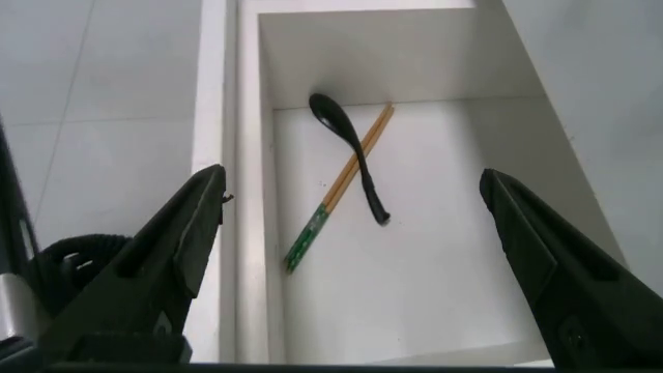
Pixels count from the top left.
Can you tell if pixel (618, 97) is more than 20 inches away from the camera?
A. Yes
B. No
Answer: B. No
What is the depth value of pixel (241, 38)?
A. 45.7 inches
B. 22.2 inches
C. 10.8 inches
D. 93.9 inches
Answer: C. 10.8 inches
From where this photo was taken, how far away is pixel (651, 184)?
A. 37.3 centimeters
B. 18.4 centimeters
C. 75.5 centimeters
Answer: B. 18.4 centimeters
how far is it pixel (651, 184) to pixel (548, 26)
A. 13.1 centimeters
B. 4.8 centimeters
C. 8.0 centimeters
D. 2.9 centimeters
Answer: A. 13.1 centimeters
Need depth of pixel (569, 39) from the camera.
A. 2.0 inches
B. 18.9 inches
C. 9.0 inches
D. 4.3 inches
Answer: C. 9.0 inches
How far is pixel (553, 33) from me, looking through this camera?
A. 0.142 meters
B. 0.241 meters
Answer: B. 0.241 meters
